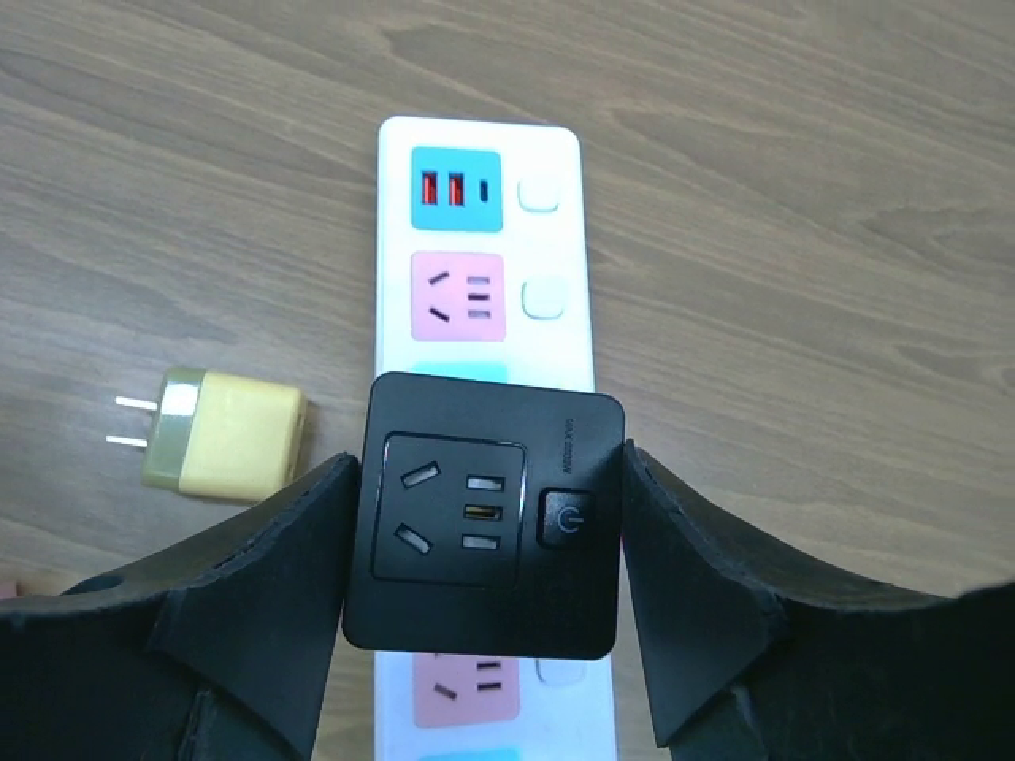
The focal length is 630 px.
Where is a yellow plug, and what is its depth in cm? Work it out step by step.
Position in the image: (224, 433)
Opposite edges: (192, 495), (217, 371)
Span in the image = √((217 - 192)² + (495 - 371)²) = 126 px
True span ≈ 4.1 cm
Distance = focal length · true span / span in the image = 630 · 4.1 / 126 = 20.5 cm
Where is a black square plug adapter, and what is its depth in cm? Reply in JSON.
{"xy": [484, 514], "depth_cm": 13.4}
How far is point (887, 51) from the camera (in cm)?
32.5
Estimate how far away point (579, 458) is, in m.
0.141
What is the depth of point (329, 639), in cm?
12.1
